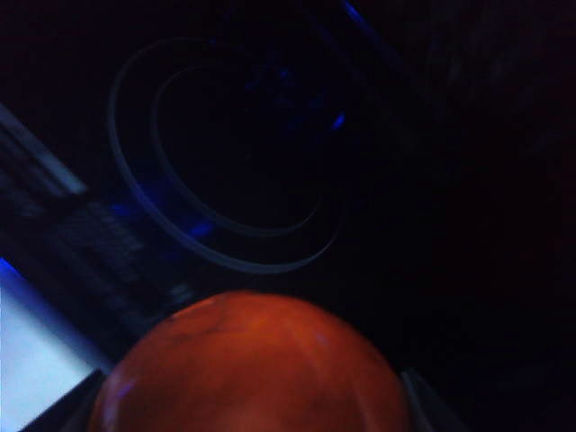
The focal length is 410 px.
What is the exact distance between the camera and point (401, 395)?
0.293ft

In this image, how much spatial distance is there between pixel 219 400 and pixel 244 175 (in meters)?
0.171

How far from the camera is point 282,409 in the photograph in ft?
0.252

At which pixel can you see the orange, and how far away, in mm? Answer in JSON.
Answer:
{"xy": [252, 369], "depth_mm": 79}

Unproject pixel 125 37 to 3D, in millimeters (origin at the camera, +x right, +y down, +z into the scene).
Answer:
(-90, -96, 222)

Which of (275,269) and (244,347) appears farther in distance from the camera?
(275,269)

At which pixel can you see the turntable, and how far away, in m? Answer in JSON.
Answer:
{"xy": [226, 153], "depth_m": 0.234}

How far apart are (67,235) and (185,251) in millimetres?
50

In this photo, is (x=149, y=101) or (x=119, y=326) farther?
(x=149, y=101)

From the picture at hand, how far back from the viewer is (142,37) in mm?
227

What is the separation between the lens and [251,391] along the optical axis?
77 mm

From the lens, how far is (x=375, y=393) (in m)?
0.085

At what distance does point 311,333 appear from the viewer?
8.7 centimetres

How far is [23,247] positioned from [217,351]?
0.118 meters

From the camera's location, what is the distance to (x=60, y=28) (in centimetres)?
20.3

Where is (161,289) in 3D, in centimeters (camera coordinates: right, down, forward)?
(-5.8, 3.3, 18.1)

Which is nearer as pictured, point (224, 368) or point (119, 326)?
point (224, 368)

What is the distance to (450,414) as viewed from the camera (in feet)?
0.268
